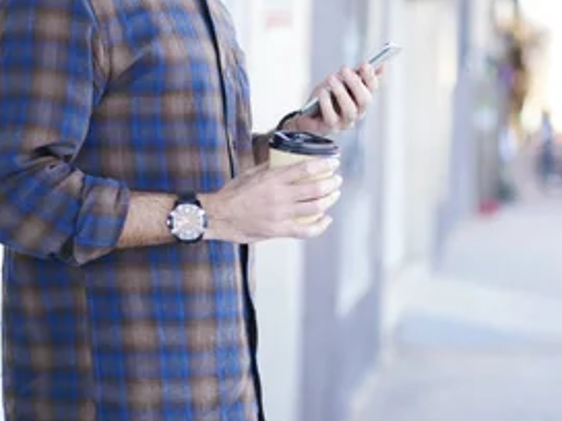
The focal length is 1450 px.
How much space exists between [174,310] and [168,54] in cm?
39

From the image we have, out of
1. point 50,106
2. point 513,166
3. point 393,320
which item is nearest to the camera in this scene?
point 50,106

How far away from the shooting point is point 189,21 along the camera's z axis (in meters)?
2.27

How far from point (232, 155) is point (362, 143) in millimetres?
6140

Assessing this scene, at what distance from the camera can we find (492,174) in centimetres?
3072

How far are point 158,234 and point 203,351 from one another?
0.80ft

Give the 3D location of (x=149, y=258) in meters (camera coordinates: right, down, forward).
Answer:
(-0.20, 0.07, 2.19)

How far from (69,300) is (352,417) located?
6306mm

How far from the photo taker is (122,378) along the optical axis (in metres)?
2.16

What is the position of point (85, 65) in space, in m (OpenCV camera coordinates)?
(-0.28, -0.21, 2.06)

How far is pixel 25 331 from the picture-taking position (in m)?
2.19

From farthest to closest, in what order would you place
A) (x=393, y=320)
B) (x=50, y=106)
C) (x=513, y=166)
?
1. (x=513, y=166)
2. (x=393, y=320)
3. (x=50, y=106)

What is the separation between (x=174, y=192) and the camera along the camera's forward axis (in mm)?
2149

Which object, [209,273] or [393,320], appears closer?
[209,273]

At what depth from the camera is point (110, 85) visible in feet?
7.10

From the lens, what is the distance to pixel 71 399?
2.16 metres

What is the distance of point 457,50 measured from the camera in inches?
836

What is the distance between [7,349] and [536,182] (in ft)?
141

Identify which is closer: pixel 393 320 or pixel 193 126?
pixel 193 126

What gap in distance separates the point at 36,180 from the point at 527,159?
65.7m

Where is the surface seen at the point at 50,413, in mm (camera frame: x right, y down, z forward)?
(-342, 301, 2166)

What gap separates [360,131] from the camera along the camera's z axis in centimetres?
827

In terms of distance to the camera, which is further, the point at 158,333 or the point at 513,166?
the point at 513,166
